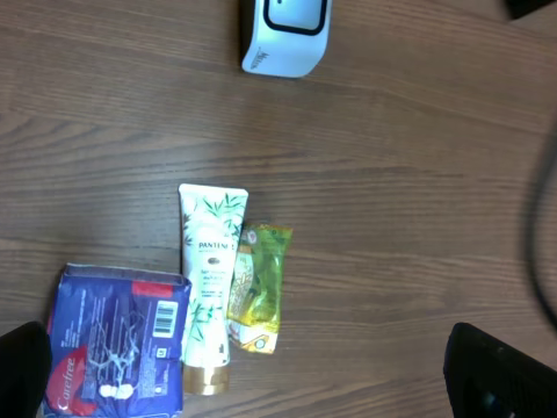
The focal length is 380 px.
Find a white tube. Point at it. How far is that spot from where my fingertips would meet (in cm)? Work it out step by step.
Where the fingertips would meet: at (238, 344), depth ≈ 9.5 cm
White tube: at (212, 204), depth ≈ 41.2 cm
Forward = object depth - fingertip depth = 41.2 - 9.5 = 31.7 cm
Right of the fingertips ≈ -3.1 cm
Down from the fingertips ≈ -4.0 cm
Straight-line distance = √(forward² + right² + down²) = √(31.7² + (-3.1)² + (-4.0)²) = 32.1 cm
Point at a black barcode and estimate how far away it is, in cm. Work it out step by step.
Location: (166, 311)
Opposite edges: (162, 337), (167, 301)
Span in pixels = √((167 - 162)² + (337 - 301)²) = 36 px
True span ≈ 3.3 cm
Depth = focal length · true span / span in pixels = 380 · 3.3 / 36 = 34.8 cm
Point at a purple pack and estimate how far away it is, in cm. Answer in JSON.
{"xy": [117, 319], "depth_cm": 33.5}
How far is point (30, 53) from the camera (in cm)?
38.3
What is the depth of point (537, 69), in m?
0.613
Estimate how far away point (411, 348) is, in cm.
49.6
